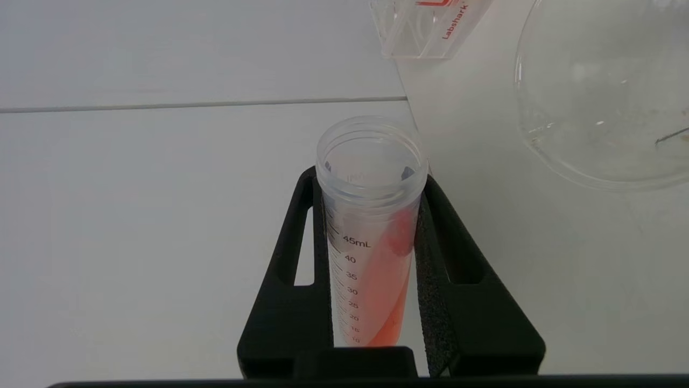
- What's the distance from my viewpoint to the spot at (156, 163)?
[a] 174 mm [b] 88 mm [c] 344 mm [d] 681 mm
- c
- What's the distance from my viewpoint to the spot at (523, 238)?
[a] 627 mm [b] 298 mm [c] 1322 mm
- b
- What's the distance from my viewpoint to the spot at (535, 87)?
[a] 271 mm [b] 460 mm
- a
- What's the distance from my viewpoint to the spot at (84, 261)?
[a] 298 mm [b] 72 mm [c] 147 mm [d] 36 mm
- a
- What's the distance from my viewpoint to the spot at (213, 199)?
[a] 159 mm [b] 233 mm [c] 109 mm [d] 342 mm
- d
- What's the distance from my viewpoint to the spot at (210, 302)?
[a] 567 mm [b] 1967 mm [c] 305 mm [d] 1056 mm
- c
